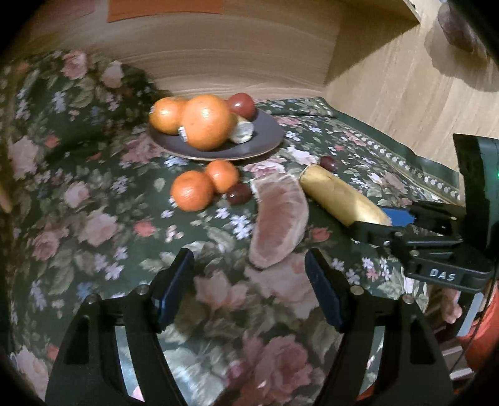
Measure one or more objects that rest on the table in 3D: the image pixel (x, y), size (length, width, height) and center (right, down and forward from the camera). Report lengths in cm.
1. pink pomelo segment: [282, 219], [9.4, 4.6, 2.1], [2.4, 0.9, 16.2] cm

